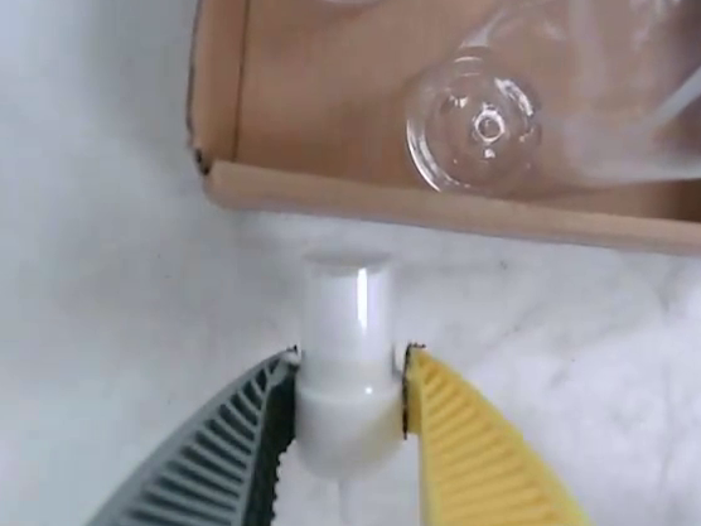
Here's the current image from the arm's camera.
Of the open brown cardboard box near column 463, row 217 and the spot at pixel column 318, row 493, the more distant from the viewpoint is the spot at pixel column 318, row 493.
